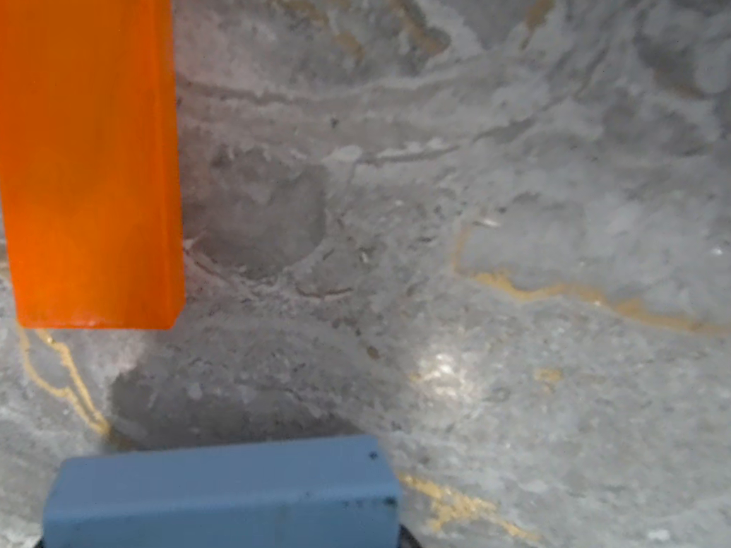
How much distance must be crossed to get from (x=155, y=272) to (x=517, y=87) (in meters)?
0.068

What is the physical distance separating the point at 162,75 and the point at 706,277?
0.100 meters

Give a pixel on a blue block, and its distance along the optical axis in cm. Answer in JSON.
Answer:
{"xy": [219, 520], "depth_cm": 7.5}

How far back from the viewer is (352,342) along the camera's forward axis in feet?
0.317

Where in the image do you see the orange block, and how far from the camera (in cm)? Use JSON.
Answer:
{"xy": [80, 89], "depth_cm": 6.6}

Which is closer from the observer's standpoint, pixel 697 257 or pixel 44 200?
pixel 44 200

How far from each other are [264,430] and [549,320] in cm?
5.9

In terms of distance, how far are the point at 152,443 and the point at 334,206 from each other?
2.41 inches

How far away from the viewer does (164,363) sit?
0.092m

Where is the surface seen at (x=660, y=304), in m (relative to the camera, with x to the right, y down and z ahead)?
(0.051, 0.005, 0.104)

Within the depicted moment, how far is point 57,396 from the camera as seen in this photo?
0.293 feet

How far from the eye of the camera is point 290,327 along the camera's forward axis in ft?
0.309

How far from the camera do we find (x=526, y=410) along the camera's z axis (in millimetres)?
105

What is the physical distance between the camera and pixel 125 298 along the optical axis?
0.074 m

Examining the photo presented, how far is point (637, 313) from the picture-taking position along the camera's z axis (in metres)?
0.104

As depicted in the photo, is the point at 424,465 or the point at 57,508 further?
the point at 424,465

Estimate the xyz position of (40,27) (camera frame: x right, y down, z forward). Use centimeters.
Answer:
(-4.9, -3.6, 6.3)

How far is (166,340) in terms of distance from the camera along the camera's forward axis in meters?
0.091
